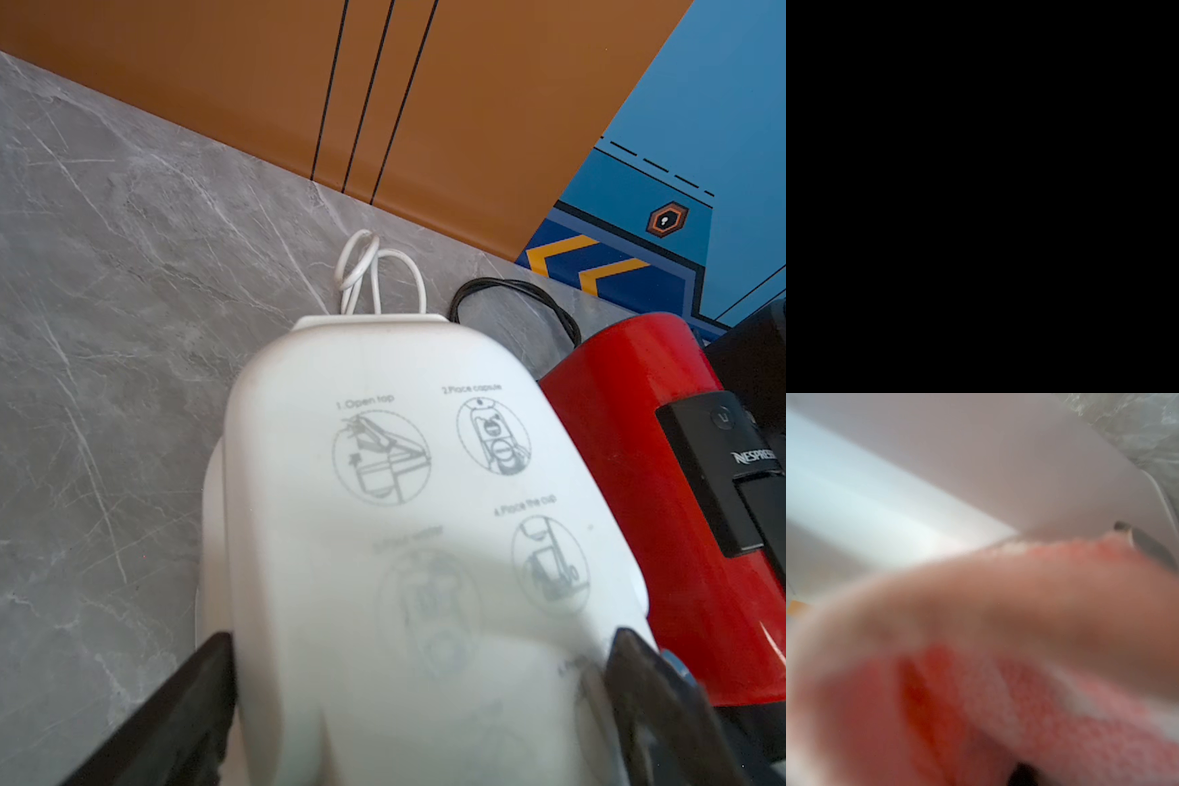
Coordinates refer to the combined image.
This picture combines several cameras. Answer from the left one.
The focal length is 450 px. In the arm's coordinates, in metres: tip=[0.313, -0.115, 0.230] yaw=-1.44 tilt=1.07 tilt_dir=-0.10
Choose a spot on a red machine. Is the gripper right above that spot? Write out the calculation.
Red machine: at (631, 447)
Spot straight below the gripper: (425, 655)
Gap right in the image ≈ 0.142 m
Gap up in the image ≈ 0.099 m
Image right, in the arm's axes = (cos(yaw), sin(yaw)) = (cos(-1.44), sin(-1.44)) = (0.130, -0.991)
Image up, in the arm's axes = (-sin(yaw), cos(yaw)) = (0.991, 0.130)
Move = gap right × image right + gap up × image up = 0.142 × (0.130, -0.991) + 0.099 × (0.991, 0.130) = (0.117, -0.128) m
Target = tip + move = (0.313, -0.115) + (0.117, -0.128) = (0.430, -0.243) m
Distance to move = √(0.117² + (-0.128)²) = 0.173 m
Lined up (within 0.02 m)? 0.173 ≥ 0.02, so no
